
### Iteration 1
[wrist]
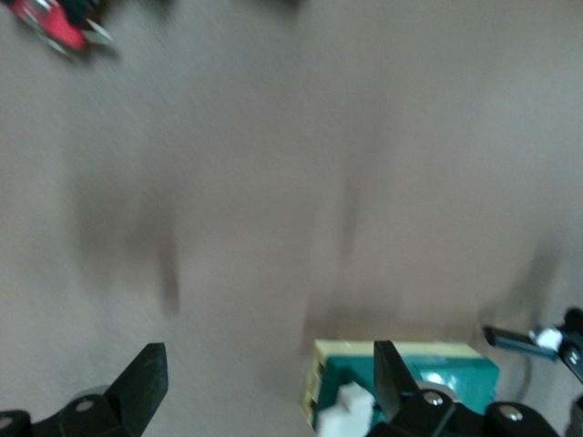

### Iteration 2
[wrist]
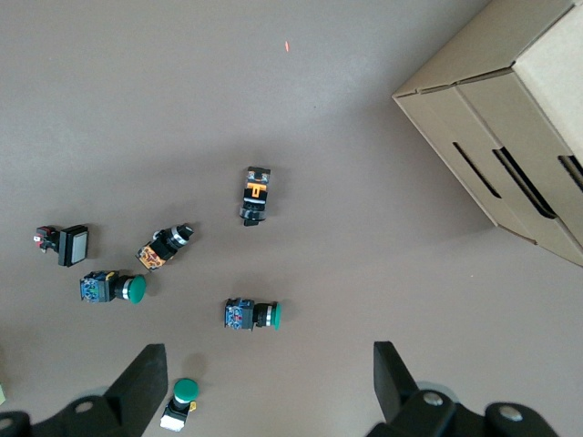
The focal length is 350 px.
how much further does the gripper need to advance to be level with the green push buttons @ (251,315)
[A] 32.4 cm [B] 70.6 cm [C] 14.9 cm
[A]

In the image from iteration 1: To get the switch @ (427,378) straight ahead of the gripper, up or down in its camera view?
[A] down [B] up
[A]

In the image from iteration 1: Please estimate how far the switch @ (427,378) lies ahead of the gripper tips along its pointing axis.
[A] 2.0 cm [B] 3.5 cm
[B]

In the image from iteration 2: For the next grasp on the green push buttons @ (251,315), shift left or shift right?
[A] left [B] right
[A]

